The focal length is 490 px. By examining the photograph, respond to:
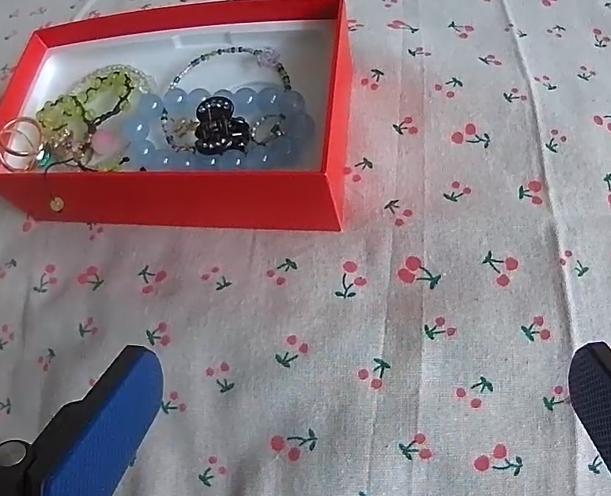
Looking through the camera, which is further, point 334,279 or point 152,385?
point 334,279

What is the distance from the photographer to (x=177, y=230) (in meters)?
0.229

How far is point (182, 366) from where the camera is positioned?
0.650ft

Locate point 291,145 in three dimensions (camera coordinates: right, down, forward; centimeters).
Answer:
(-0.6, -4.0, 19.1)

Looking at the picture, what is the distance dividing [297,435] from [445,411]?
5.7cm

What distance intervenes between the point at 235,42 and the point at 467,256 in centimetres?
14.4

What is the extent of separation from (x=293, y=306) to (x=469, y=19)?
0.649 feet

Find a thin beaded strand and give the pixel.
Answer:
(238, 60)

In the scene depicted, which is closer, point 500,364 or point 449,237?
point 500,364

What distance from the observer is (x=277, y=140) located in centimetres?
19.5

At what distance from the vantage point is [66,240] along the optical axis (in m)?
0.237

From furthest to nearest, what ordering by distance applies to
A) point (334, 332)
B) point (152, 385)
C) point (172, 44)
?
1. point (172, 44)
2. point (334, 332)
3. point (152, 385)

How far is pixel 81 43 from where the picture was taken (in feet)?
0.757

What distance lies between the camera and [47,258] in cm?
23.4

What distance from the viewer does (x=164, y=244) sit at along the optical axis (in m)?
0.226

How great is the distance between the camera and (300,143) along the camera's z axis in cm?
19.0

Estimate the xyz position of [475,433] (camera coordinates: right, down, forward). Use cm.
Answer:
(6.3, 7.2, 16.9)

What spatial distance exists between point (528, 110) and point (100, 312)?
0.231 meters
